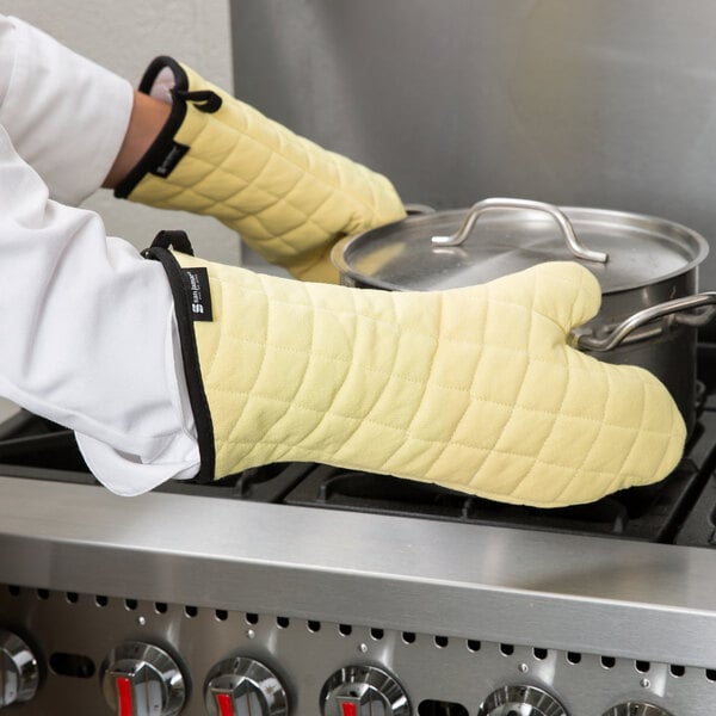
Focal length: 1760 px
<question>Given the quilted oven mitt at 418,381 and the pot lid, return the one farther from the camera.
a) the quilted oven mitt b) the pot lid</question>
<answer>b)</answer>
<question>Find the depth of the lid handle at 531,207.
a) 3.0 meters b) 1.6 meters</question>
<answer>b)</answer>
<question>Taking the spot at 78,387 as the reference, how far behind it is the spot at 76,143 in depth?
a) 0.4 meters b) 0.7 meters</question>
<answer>a)</answer>
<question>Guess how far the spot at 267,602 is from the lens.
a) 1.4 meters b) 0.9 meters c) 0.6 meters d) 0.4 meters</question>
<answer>a)</answer>
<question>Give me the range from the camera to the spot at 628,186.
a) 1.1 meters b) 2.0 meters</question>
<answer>b)</answer>
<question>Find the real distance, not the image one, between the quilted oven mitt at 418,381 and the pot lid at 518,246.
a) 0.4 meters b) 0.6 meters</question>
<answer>a)</answer>
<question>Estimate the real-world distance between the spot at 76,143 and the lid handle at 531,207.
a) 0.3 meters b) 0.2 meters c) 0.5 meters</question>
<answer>c)</answer>
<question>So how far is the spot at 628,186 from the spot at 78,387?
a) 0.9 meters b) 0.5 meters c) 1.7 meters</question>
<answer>a)</answer>
